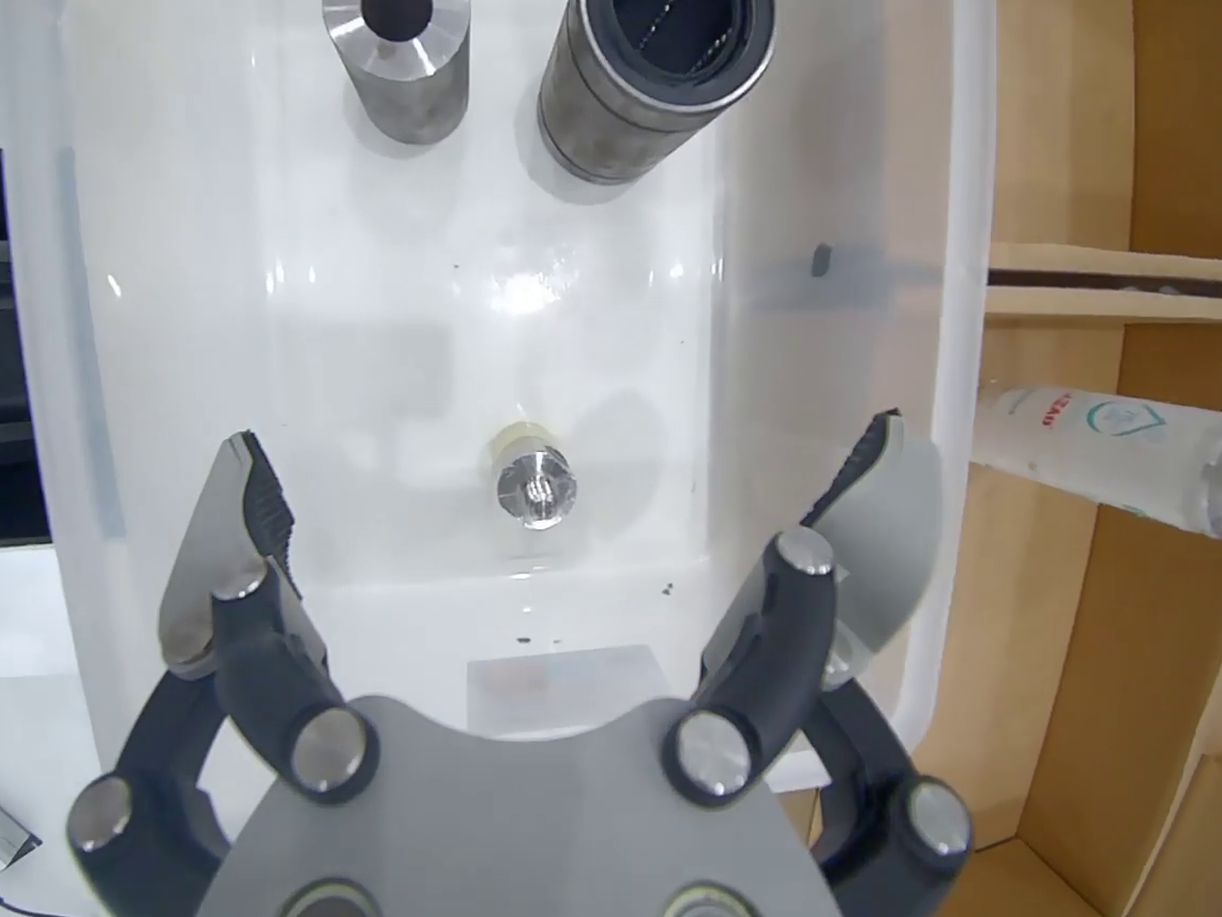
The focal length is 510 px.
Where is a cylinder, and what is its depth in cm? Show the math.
Pixel: (397, 1)
Edges: (330, 38), (468, 38)
Size in pixels = 468 - 330 = 138 px
Actual size ~ 3.5 cm
Distance = focal length * actual size / size in pixels = 510 * 3.5 / 138 = 12.9 cm
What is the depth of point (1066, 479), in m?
0.179
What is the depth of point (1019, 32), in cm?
20.1
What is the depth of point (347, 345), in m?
0.190
